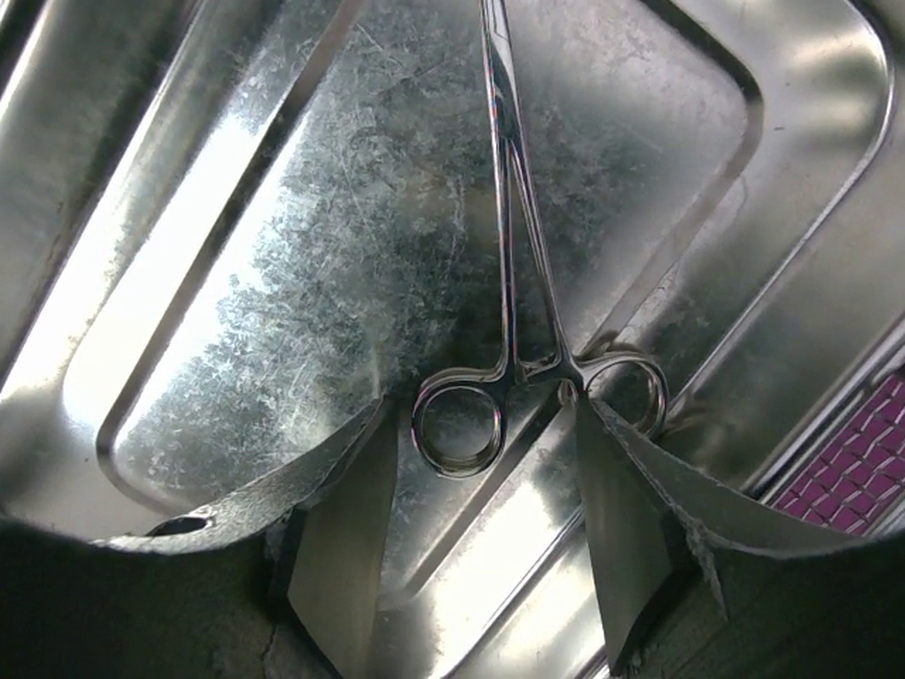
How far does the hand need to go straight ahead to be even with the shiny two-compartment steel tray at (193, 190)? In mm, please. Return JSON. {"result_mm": 31}
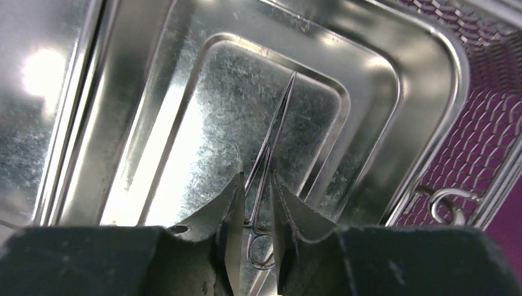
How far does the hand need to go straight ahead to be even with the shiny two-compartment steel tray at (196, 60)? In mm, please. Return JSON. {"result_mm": 60}
